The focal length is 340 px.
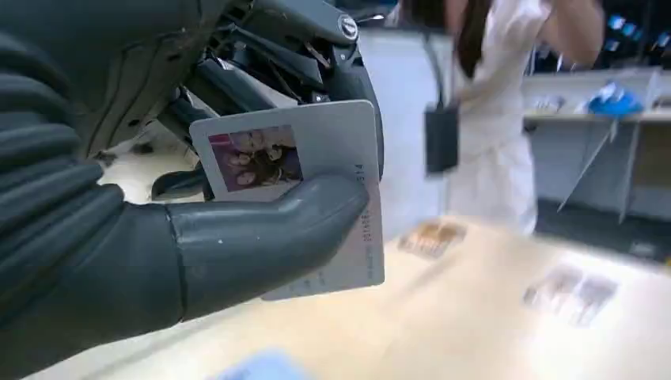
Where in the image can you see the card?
(333, 146)

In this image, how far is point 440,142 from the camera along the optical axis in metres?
0.32

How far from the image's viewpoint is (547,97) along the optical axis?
229.0 centimetres
